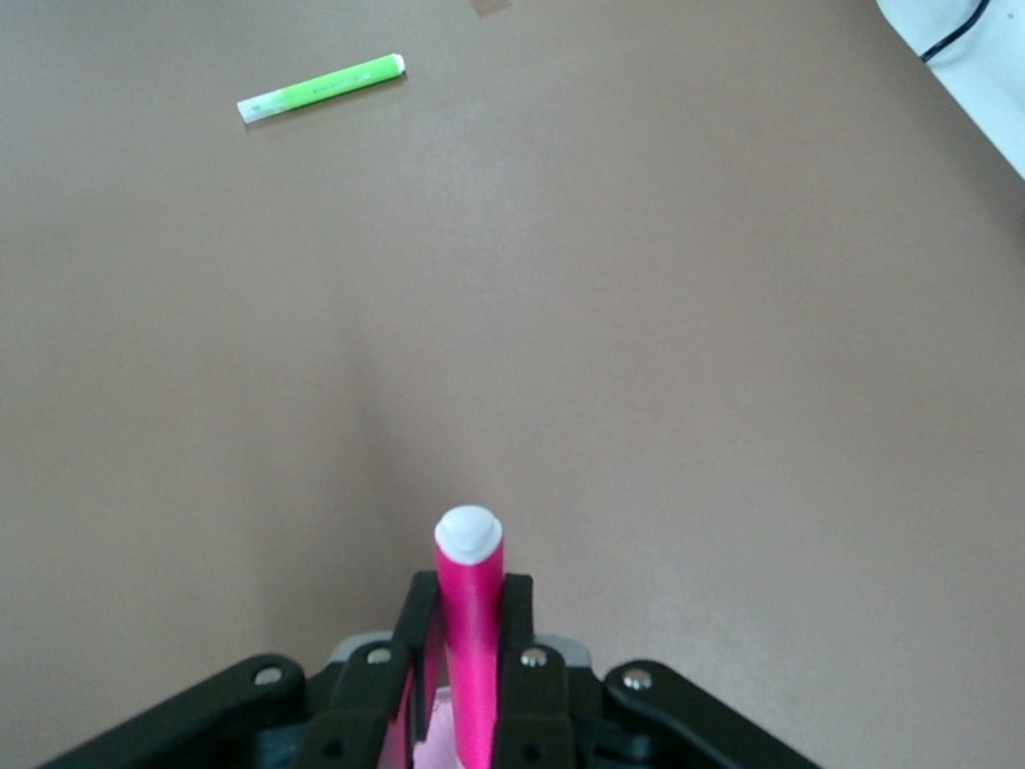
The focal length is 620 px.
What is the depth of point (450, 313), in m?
0.401
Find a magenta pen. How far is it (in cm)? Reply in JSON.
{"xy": [468, 532], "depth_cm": 14.5}
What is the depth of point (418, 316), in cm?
40.1
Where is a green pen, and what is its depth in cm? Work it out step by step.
Position in the image: (386, 68)
Endpoints: (240, 112), (404, 62)
Size in the image = sqrt((404 - 240)^2 + (112 - 62)^2) = 171 px
True size: about 13.0 cm
Depth = focal length * true size / size in the image = 620 * 13.0 / 171 = 47.1 cm
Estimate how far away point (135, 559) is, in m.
0.350
